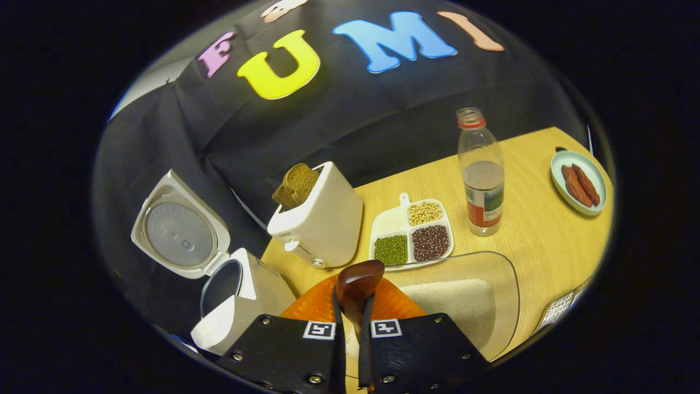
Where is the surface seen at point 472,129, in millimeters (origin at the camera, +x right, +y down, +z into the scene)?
(132, -87, 145)

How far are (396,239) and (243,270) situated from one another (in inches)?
12.13

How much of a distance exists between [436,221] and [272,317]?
32.9 centimetres

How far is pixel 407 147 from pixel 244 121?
0.65 meters

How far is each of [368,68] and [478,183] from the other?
53.6 cm

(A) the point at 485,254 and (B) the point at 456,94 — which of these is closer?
(A) the point at 485,254

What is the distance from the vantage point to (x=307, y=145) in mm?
624

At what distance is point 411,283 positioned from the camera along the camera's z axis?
0.25 metres

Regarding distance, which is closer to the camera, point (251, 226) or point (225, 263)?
point (225, 263)

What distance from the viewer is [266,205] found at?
0.79 metres

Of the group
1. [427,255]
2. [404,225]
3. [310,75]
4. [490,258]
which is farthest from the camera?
[310,75]

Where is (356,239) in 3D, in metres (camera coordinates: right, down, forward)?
(0.011, 0.099, 0.386)

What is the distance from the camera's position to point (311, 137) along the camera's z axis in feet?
1.98

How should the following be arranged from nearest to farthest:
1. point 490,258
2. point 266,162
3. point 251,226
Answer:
point 490,258 → point 266,162 → point 251,226

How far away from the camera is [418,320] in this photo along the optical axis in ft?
0.21

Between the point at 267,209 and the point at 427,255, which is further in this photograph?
the point at 267,209

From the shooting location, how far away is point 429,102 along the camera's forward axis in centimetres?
45.7

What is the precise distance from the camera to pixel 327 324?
0.214 feet

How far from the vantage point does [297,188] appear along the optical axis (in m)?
0.33

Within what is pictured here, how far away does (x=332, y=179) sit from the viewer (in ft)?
1.23

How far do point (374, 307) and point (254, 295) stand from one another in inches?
7.95

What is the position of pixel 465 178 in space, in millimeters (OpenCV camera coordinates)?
(149, -32, 195)

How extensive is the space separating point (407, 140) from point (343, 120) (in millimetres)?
237
